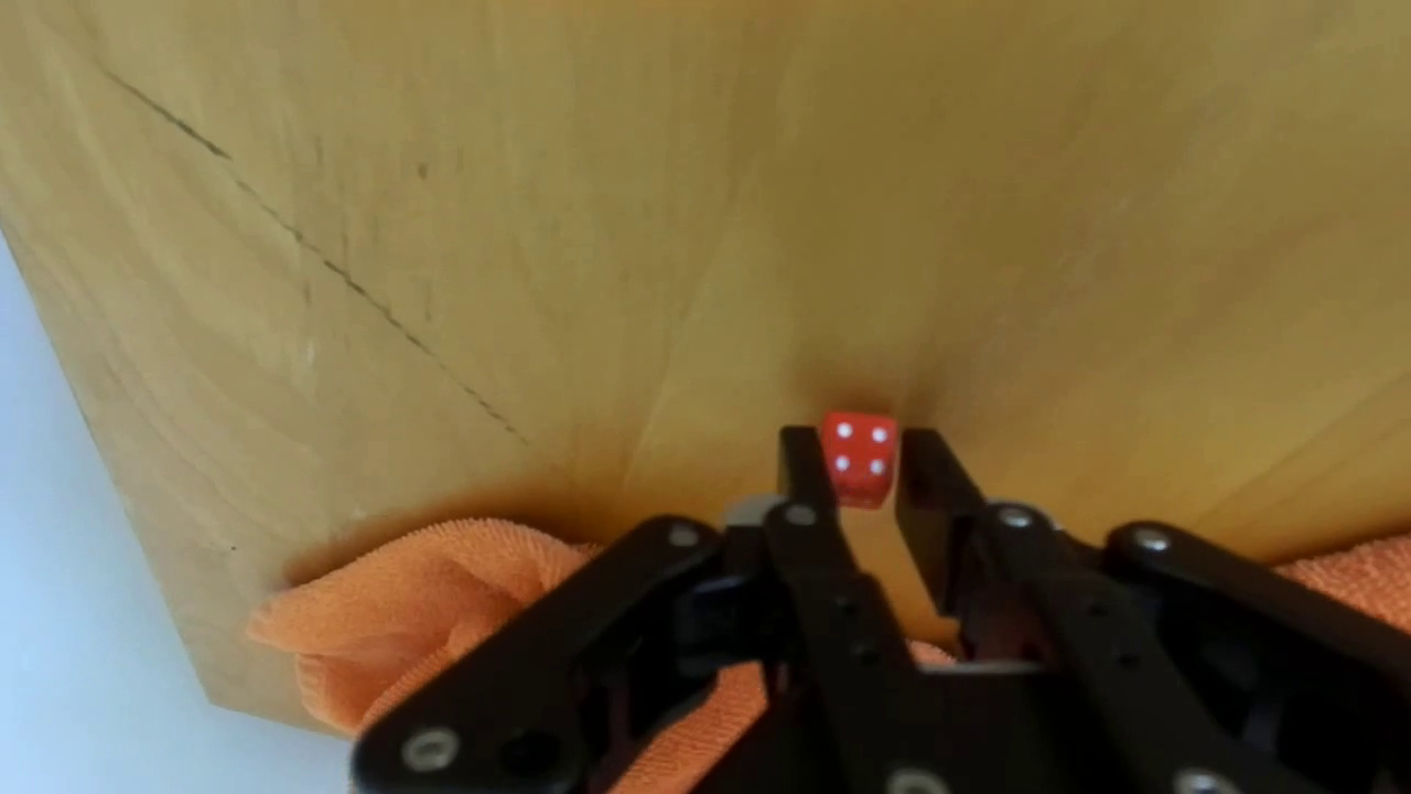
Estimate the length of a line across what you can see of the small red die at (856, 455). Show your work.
Actual size ≈ 1.9 cm
Edges: (852, 508), (861, 413)
Apparent size = sqrt((861 - 852)^2 + (508 - 413)^2) = 95 px
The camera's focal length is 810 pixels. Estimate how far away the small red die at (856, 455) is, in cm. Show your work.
Distance from the camera = focal length * actual size / apparent size = 810 * 1.9 / 95 = 16.2 cm
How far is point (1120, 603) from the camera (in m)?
0.098
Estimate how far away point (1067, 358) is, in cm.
15.5
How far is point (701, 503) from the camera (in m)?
0.208
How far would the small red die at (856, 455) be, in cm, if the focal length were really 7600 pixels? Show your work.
Distance from the camera = focal length * actual size / apparent size = 7600 * 1.9 / 95 = 152.0 cm
